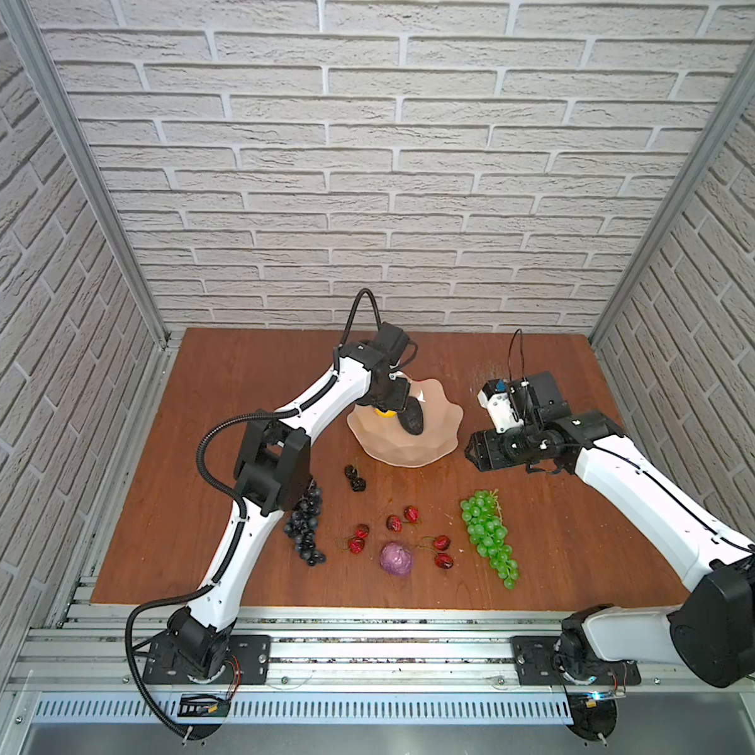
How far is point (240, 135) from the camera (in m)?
0.883
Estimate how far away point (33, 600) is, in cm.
77.8
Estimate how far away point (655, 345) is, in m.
1.042
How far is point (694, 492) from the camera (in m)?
0.914
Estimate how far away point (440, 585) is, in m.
0.835
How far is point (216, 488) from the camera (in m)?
0.598
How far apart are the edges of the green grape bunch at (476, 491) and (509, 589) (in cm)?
18.1
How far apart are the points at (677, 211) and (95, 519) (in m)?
1.390
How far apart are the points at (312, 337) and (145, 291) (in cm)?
43.3
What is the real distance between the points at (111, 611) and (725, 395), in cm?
118.5
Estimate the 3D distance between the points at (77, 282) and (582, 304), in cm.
119.0
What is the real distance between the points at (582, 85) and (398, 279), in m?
0.528
